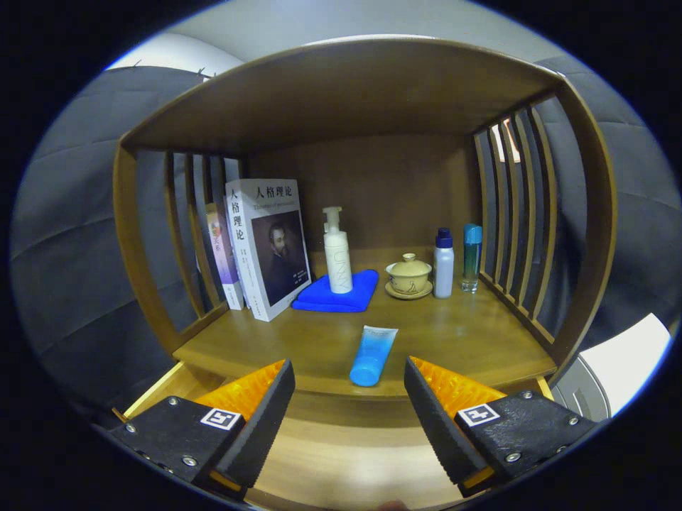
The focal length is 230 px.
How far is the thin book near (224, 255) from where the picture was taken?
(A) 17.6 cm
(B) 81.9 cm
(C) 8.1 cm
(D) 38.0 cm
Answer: (D) 38.0 cm
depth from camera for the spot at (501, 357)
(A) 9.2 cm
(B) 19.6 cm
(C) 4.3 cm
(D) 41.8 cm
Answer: (B) 19.6 cm
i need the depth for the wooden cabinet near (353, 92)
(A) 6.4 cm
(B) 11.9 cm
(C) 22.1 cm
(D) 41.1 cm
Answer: (C) 22.1 cm
